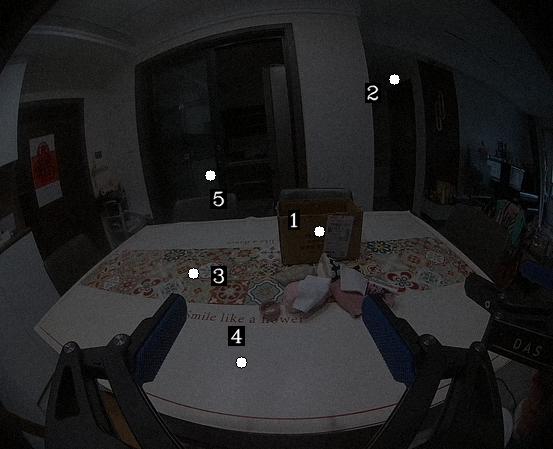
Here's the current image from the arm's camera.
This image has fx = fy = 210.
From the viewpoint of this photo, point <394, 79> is 2350 mm away.
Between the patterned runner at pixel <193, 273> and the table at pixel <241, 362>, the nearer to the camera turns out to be the table.
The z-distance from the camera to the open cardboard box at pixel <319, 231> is 562 mm.
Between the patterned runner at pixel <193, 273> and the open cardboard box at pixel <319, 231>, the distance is 393 mm.
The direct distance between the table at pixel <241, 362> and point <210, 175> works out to 1817 mm.
